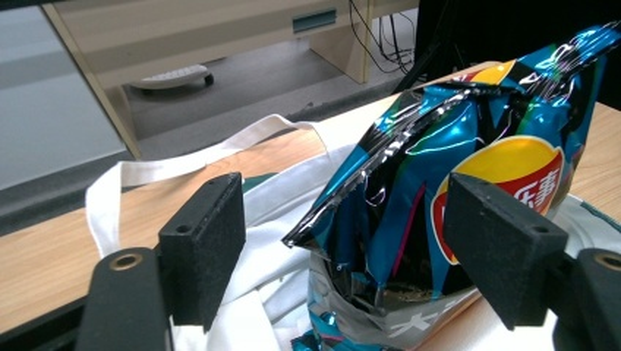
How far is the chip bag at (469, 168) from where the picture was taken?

9.4 cm

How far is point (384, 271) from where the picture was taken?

11.6 cm

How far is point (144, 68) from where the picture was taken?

114.9 cm

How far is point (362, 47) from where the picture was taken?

158.3 cm

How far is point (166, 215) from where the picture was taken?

33.8 cm

